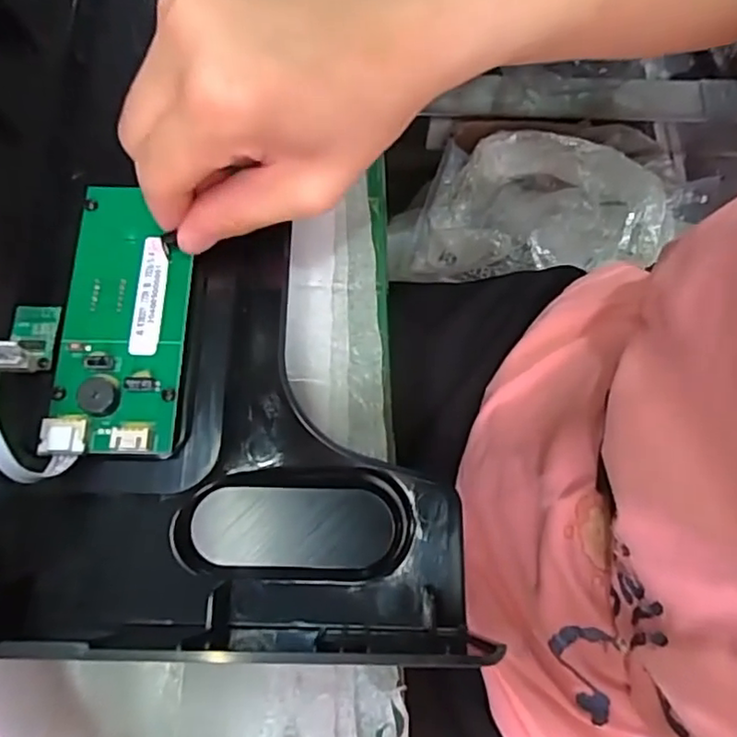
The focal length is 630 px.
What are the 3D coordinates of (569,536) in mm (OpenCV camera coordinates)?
(100, 83, 316)

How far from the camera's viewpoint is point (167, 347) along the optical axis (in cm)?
23.6

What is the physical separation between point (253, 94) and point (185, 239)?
0.250ft

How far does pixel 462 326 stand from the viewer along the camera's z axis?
1.436 ft

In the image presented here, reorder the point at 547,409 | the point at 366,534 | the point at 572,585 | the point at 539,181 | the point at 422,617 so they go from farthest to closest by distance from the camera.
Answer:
the point at 539,181 → the point at 547,409 → the point at 572,585 → the point at 366,534 → the point at 422,617

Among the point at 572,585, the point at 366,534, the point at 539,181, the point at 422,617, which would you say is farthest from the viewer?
the point at 539,181

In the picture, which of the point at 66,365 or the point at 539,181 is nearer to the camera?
the point at 66,365

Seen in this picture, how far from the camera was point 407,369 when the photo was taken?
42.6 centimetres

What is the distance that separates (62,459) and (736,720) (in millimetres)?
236

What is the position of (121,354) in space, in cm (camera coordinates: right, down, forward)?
(-9.3, -0.5, 23.5)

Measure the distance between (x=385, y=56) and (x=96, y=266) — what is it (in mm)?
136

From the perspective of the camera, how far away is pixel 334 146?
203 millimetres

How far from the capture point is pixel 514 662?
343 millimetres

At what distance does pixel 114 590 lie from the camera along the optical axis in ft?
0.66

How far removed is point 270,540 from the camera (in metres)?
0.22

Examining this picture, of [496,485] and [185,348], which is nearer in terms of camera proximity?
[185,348]

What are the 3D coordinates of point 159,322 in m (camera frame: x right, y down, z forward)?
(-0.080, -0.017, 0.240)

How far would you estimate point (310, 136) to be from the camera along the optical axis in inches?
7.72

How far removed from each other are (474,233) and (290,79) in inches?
23.35

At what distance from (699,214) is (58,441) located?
915 millimetres

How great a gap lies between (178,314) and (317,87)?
0.329ft

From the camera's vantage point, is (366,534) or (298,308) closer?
(366,534)

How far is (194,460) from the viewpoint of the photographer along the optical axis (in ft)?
0.75
